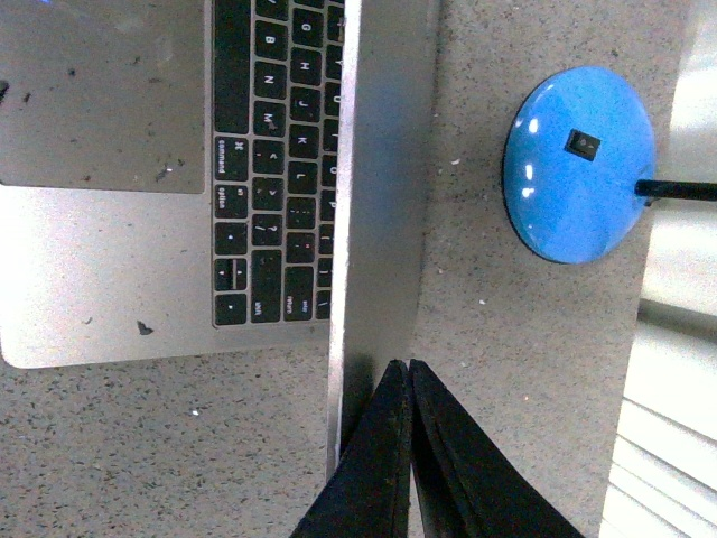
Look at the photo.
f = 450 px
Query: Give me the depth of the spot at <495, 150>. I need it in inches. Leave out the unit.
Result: 11.7
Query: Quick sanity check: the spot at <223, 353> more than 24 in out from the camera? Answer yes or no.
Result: no
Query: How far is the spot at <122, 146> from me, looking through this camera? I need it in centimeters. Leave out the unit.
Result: 20.2
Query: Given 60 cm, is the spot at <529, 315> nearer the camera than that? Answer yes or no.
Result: yes
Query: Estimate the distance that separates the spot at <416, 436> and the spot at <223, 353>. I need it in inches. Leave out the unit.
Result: 7.2
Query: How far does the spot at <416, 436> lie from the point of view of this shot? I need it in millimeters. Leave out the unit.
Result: 88
